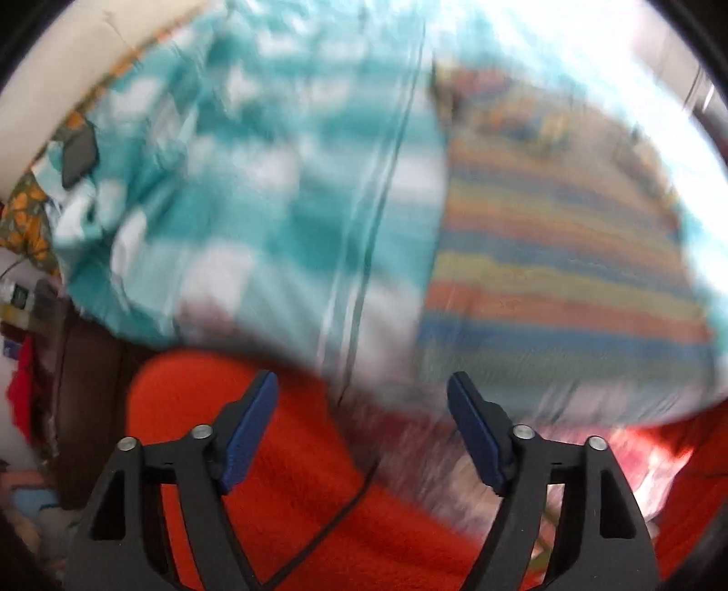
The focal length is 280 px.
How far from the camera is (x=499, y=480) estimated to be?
61mm

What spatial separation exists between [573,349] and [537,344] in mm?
37

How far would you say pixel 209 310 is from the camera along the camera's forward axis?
0.645 ft

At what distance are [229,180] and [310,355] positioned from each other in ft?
0.732

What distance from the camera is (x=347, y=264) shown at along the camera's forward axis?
209mm

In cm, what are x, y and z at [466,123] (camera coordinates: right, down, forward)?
(12.8, -21.2, 26.9)

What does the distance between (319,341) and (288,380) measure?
0.042 metres

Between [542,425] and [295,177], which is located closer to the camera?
[542,425]

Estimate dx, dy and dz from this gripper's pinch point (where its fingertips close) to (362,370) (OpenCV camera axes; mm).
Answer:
(3, 12, 54)

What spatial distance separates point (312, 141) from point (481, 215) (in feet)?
0.675

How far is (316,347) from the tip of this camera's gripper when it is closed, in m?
0.063

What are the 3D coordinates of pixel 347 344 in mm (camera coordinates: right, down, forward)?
(-8, 29, 185)

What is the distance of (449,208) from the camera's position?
0.225 meters

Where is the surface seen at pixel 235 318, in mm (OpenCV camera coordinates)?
(-90, 13, 192)

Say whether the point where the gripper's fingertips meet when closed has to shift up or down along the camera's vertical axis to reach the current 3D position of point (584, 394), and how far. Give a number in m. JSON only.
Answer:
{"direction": "down", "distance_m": 0.036}

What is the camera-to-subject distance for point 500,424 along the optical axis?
0.251 feet

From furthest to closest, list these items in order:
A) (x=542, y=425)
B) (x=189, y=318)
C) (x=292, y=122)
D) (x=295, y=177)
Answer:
1. (x=292, y=122)
2. (x=295, y=177)
3. (x=189, y=318)
4. (x=542, y=425)

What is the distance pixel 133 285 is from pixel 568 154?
0.522 meters

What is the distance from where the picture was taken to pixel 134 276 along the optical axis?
0.745ft

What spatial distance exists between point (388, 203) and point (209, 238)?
0.167 meters

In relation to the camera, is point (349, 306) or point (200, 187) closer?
point (349, 306)

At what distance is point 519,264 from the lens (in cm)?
19.8

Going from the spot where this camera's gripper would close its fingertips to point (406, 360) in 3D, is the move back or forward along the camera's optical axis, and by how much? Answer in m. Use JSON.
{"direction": "forward", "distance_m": 0.044}

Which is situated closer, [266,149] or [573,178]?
[573,178]

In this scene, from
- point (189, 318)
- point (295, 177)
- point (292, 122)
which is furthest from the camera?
point (292, 122)

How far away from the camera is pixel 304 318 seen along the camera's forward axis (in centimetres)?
19.1

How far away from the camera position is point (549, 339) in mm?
166
